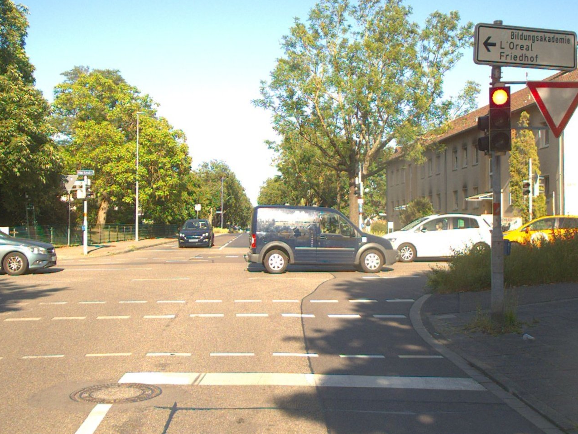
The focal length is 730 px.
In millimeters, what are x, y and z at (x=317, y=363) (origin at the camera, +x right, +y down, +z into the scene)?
(300, 1467, 7698)

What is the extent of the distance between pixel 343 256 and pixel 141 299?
7.90 meters

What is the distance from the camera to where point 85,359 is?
7.77 meters

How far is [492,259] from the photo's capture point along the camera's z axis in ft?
48.6

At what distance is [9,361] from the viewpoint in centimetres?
783

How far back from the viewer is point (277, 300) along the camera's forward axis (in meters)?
13.3

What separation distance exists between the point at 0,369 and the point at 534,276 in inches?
406

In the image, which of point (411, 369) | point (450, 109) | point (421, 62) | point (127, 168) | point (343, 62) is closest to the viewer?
point (411, 369)

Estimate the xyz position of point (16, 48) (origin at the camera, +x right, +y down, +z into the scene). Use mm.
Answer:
(-12451, -7342, 33269)

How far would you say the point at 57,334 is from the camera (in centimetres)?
973

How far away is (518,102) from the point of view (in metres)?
44.4

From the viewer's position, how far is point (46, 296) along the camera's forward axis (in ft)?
47.5

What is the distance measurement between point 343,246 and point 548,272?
22.5 feet

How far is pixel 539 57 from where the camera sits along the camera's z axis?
32.4 ft

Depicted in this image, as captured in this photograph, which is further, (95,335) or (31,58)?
(31,58)

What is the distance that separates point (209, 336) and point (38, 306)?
15.8ft

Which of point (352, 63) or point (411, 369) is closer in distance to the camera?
point (411, 369)

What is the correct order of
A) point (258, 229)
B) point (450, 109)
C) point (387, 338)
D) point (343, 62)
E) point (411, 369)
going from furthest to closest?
point (450, 109), point (343, 62), point (258, 229), point (387, 338), point (411, 369)

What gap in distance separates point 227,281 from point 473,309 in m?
7.30

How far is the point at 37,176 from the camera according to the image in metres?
31.3

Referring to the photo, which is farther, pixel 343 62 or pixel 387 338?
pixel 343 62

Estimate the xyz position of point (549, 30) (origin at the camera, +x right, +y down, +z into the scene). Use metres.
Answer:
(3.50, -2.39, 9.87)

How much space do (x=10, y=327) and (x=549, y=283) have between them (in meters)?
9.68
